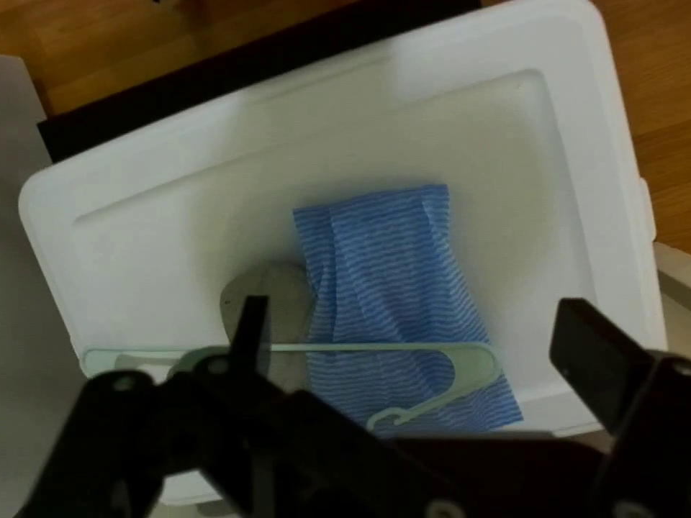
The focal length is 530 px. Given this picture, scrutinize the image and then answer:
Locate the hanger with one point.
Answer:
(475,366)

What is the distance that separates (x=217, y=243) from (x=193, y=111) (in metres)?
0.127

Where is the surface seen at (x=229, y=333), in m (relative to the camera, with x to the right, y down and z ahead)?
(-0.113, 0.073, 0.507)

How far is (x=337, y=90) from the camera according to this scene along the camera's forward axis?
1.532ft

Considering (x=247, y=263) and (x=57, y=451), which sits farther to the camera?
(x=247, y=263)

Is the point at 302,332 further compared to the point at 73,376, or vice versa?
the point at 73,376

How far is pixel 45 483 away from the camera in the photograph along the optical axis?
0.078 m

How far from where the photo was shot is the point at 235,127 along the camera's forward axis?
484 mm

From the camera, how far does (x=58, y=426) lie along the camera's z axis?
0.877m

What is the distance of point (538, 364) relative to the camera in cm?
51.7

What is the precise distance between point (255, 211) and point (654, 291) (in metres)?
0.369

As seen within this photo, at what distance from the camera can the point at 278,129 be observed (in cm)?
48.1

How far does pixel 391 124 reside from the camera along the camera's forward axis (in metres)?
0.471

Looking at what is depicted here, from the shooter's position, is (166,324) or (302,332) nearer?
(302,332)

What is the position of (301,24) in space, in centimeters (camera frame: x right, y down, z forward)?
(-5.1, -26.6, 59.6)

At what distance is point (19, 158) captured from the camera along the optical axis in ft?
3.178

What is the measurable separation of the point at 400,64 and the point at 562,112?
0.141m

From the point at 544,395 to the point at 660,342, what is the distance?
112 mm
